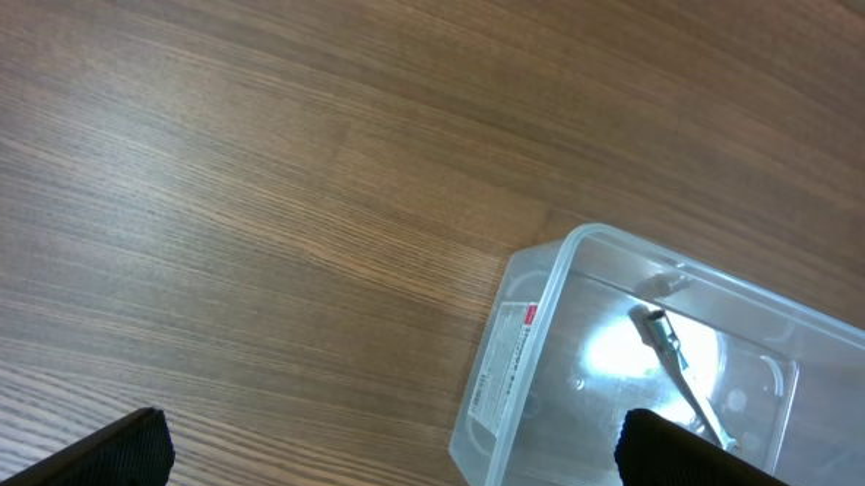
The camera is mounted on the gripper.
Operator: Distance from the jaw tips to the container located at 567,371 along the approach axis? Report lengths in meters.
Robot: To be level with the container located at 567,371, the gripper must still advance 0.224 meters.
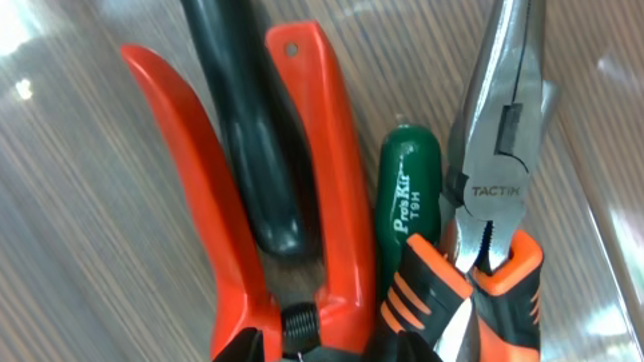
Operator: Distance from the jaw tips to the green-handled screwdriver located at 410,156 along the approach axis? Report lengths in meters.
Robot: To be level with the green-handled screwdriver located at 410,156, the gripper must still advance 0.034 meters.
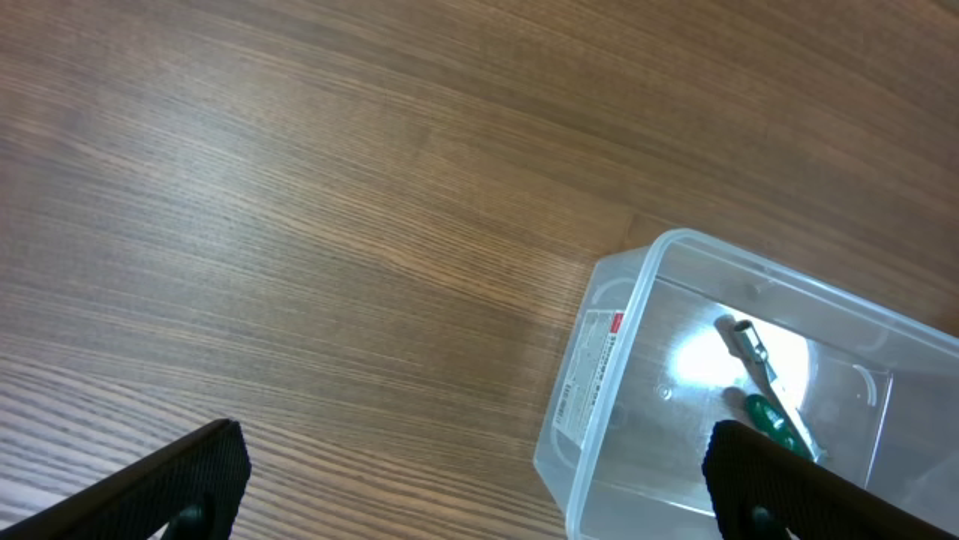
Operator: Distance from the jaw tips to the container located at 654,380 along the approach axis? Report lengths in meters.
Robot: To be level with the container located at 654,380, the gripper must still advance 0.224 meters.
